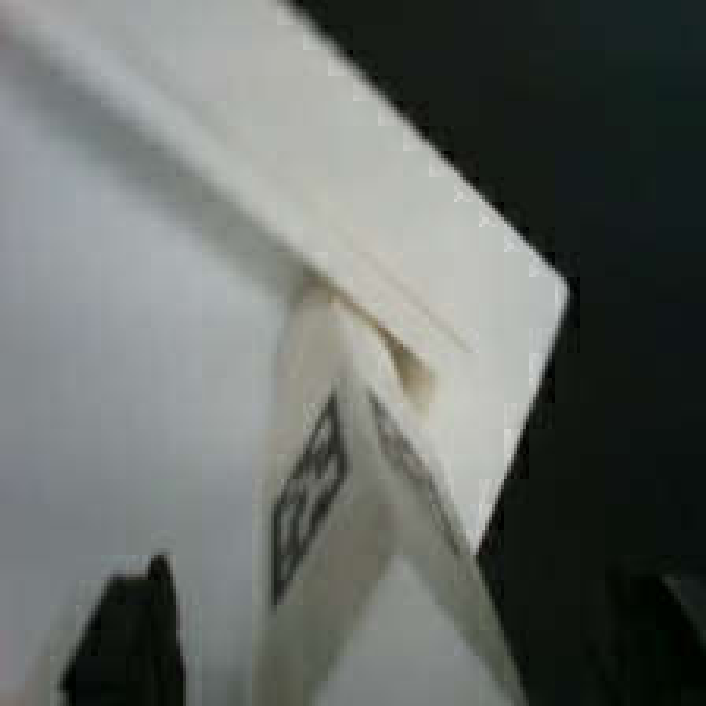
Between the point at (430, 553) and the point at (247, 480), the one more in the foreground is the point at (430, 553).
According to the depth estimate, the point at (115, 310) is 5.6 inches from the camera.
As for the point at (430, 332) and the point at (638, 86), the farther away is the point at (638, 86).
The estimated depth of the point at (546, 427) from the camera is 7.0 inches.
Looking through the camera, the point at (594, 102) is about 6.2 inches away.
